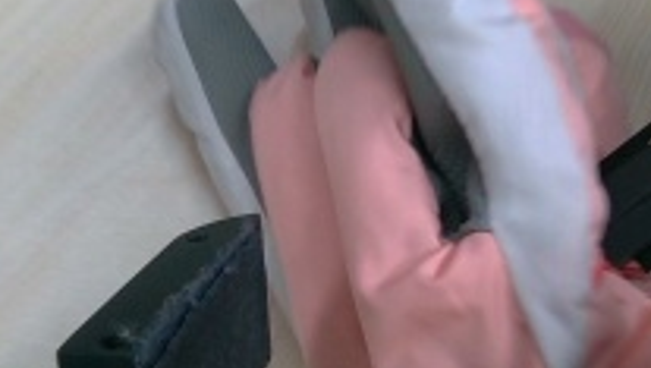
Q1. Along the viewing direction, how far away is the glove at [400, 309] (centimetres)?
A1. approximately 11.8 cm

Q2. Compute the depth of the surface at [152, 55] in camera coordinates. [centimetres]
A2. approximately 20.0 cm

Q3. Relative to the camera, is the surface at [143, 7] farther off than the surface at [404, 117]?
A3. yes

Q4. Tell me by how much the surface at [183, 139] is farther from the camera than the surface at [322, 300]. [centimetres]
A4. approximately 4.6 cm

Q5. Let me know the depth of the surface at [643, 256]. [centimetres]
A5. approximately 14.1 cm

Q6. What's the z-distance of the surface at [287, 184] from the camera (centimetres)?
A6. approximately 15.3 cm

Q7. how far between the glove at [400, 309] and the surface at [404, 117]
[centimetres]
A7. approximately 3.7 cm

